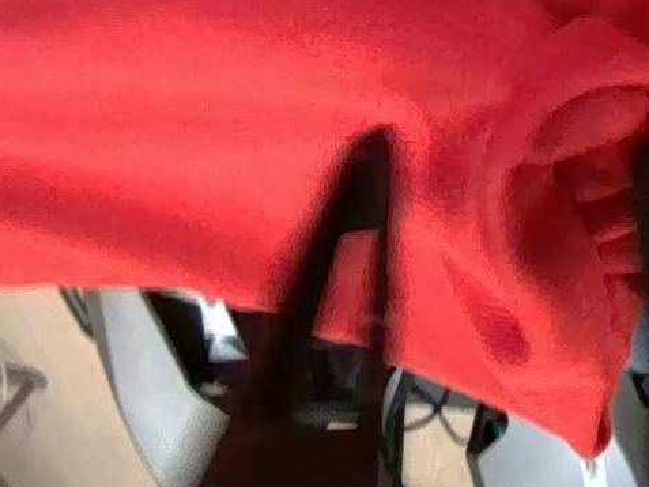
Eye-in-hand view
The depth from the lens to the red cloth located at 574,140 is 4.4 inches.
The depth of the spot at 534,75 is 4.5 inches.
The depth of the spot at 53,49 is 6.1 inches.
